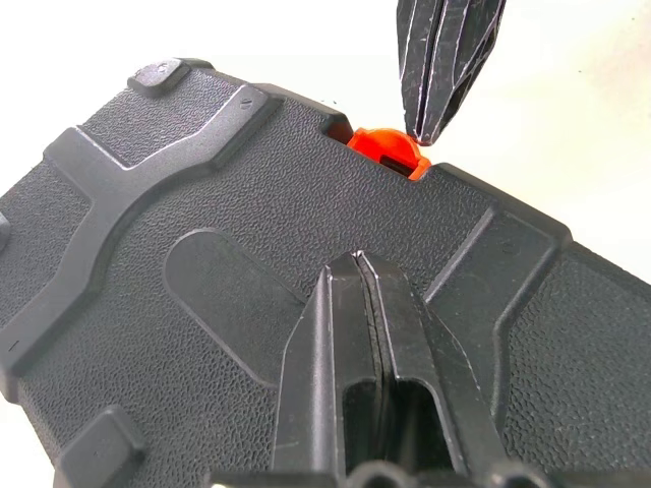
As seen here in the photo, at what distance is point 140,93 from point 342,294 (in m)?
0.131

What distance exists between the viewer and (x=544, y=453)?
0.085 metres

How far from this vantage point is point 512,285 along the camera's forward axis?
0.332 ft

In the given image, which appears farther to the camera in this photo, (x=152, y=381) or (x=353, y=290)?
(x=152, y=381)

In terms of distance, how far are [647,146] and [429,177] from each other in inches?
4.16

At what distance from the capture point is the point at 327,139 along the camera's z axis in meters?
0.129

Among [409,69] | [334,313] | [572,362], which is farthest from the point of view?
[409,69]

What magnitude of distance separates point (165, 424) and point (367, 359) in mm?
66

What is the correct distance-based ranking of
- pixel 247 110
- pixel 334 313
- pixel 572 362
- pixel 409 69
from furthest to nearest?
pixel 247 110, pixel 409 69, pixel 572 362, pixel 334 313

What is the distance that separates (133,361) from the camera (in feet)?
0.357

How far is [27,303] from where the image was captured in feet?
0.412

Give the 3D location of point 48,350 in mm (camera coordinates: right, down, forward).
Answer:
(-82, 31, 117)

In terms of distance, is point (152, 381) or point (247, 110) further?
point (247, 110)

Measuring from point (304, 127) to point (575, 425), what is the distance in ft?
0.361

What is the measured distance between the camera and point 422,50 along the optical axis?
11.2 centimetres

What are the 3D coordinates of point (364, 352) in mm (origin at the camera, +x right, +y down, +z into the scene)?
(6, 16, 61)

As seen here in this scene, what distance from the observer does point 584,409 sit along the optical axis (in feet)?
0.296

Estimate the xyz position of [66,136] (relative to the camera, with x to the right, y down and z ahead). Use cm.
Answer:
(-9.9, -4.1, 15.1)

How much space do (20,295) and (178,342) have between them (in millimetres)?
63

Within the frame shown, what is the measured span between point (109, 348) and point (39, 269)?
43 mm

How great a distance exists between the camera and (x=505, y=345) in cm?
9.9

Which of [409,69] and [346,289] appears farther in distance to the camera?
[409,69]

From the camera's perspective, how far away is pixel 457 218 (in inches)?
4.36
